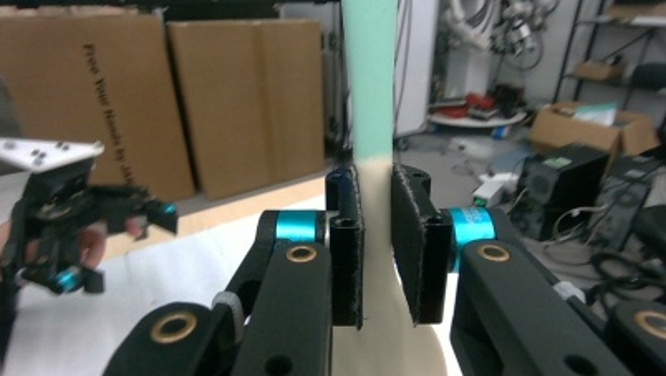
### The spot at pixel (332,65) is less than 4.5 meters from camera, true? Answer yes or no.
yes

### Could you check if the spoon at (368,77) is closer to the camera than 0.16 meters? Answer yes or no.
yes

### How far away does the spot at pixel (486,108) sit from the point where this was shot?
2.8 meters

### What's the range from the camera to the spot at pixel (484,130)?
2.9 meters

